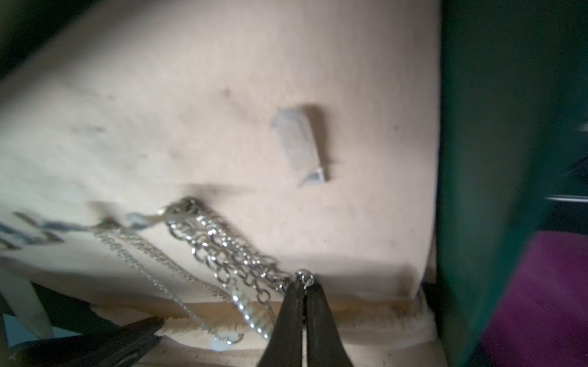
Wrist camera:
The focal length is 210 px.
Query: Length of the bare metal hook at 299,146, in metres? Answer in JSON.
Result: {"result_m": 0.021}
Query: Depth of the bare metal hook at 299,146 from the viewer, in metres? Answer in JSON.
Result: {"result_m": 0.051}
